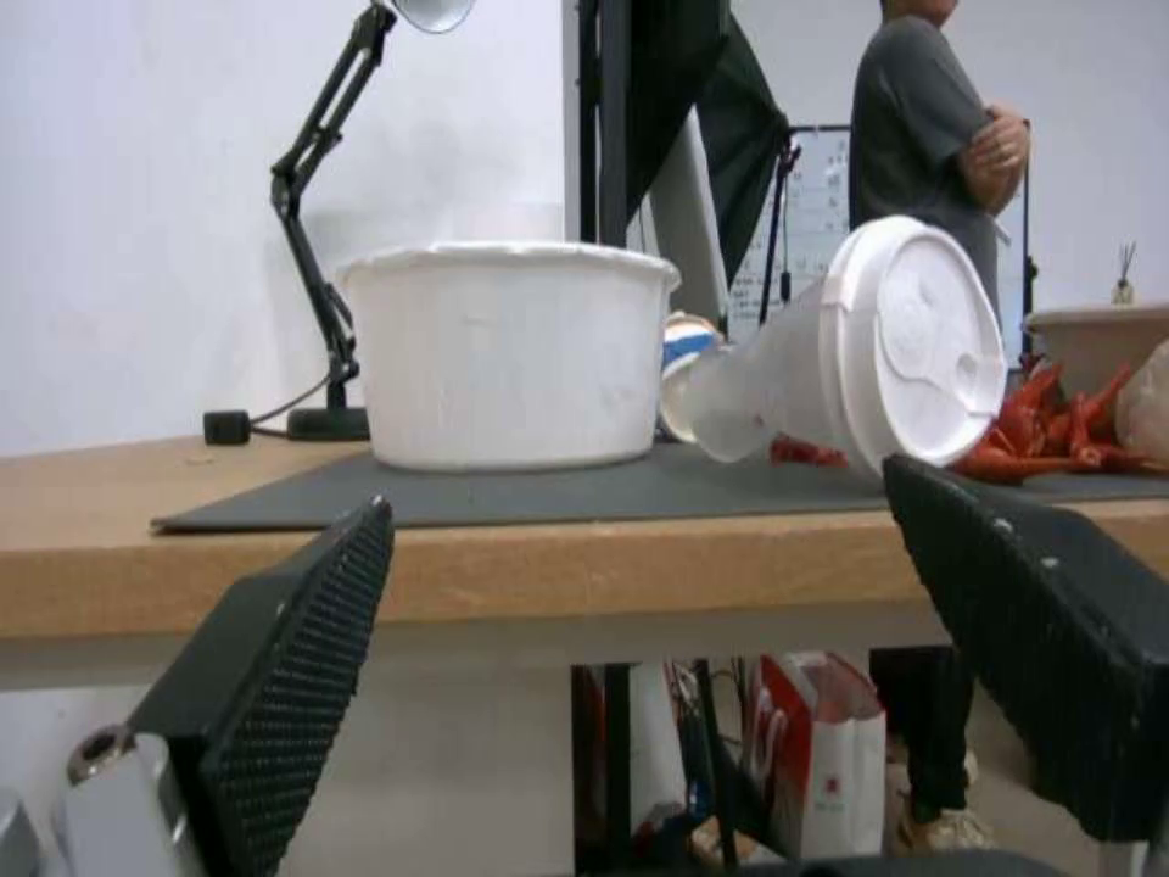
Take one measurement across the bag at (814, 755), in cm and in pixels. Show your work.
True span ≈ 30.8 cm
Edge pixels: (743, 755), (884, 755)
Span in the image = 884 - 743 = 141 px
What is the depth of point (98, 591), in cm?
17.4
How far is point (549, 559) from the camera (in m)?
0.184
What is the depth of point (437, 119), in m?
0.804
